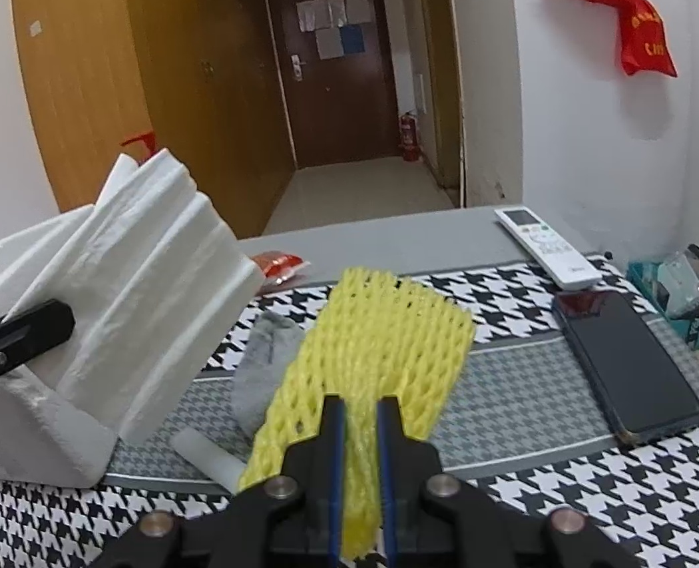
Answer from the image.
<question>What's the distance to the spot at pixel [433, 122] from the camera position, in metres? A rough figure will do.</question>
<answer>2.7</answer>
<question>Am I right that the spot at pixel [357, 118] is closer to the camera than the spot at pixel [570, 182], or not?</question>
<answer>No</answer>
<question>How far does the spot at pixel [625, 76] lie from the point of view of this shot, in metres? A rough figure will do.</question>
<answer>1.0</answer>
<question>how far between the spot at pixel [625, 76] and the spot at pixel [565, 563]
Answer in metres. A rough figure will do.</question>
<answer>1.5</answer>
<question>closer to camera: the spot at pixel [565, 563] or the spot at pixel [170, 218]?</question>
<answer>spot at pixel [565, 563]</answer>
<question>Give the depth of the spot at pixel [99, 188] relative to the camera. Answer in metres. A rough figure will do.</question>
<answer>1.4</answer>
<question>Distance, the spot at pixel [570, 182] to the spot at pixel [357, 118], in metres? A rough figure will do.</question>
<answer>2.7</answer>
